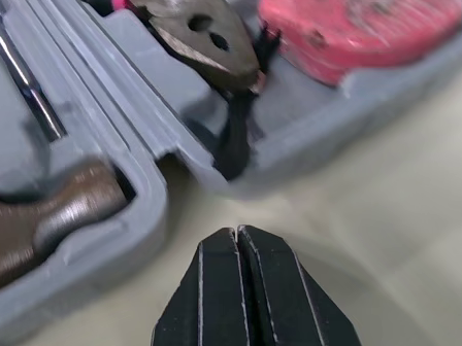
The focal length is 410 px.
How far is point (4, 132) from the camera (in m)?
0.115
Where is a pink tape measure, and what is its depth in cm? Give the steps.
Pixel: (342, 20)
Endpoints: (268, 27), (457, 27)
Size in pixels = 457 - 268 = 189 px
Physical size ≈ 5.4 cm
Depth = focal length × physical size / size in pixels = 410 × 5.4 / 189 = 11.7 cm
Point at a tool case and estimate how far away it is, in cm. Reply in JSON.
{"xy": [125, 98], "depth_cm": 11.6}
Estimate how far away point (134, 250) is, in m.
0.097
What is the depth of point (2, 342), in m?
0.098
